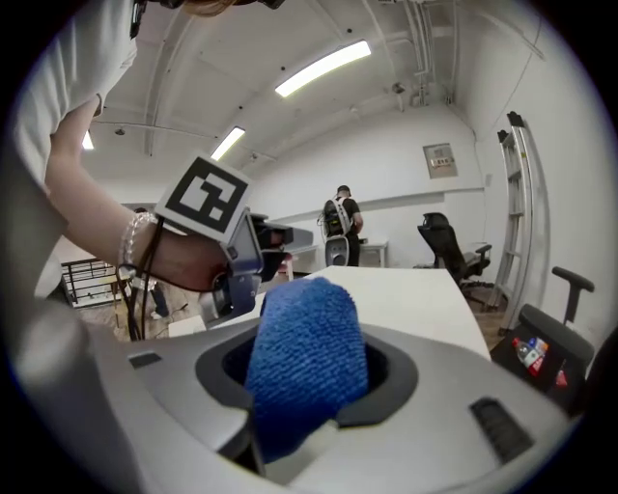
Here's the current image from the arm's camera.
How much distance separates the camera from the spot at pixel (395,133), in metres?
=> 1.95 metres
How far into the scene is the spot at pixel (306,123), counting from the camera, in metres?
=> 2.44 metres
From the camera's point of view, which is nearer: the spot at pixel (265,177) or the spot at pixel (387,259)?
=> the spot at pixel (387,259)
